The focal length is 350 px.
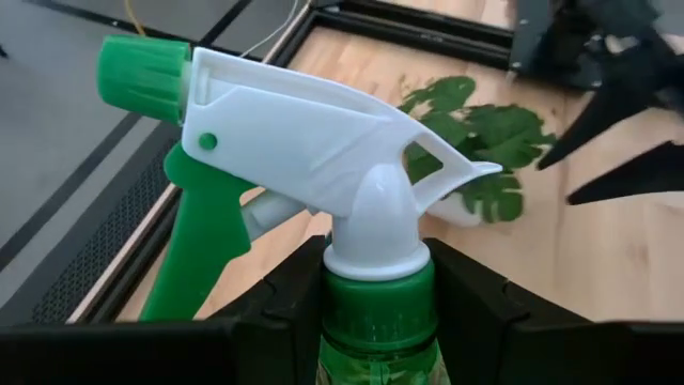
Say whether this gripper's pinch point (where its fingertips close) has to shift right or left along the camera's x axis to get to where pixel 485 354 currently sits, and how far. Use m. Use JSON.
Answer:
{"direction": "right", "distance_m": 0.017}

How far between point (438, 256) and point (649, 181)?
0.708 feet

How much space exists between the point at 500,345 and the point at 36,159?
1.957 metres

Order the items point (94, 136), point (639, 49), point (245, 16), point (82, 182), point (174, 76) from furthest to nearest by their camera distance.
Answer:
point (245, 16) → point (94, 136) → point (82, 182) → point (639, 49) → point (174, 76)

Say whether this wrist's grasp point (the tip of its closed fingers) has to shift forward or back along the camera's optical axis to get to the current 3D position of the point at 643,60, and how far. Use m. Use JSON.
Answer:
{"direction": "forward", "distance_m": 0.086}

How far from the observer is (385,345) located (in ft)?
0.270

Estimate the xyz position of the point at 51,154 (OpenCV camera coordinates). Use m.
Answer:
(-1.269, -0.180, 1.482)

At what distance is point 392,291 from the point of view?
8.1 centimetres

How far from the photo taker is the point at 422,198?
0.099 metres

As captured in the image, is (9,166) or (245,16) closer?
(9,166)

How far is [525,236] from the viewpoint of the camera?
14.55 inches

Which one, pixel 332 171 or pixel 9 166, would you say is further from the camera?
pixel 9 166

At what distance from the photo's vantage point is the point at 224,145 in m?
0.083

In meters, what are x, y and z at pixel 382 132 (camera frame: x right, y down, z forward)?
(0.009, -0.015, 0.083)

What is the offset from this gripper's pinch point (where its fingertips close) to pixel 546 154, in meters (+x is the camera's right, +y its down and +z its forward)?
(0.137, -0.049, 0.140)

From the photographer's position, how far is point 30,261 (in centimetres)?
124.2

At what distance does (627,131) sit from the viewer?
44.7 centimetres

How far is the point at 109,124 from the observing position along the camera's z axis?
1.574m

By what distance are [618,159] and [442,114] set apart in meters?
0.284

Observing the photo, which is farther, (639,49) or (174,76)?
(639,49)

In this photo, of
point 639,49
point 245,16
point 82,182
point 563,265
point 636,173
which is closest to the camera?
point 639,49

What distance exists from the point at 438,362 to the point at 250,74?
86 millimetres

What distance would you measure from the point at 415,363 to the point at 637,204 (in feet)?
1.454

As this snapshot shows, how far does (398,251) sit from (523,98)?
0.476 metres

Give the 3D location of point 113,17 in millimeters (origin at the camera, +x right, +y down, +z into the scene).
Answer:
(-1341, -1035, 1986)

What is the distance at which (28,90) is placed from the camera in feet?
5.487

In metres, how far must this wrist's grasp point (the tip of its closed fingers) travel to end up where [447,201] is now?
0.242
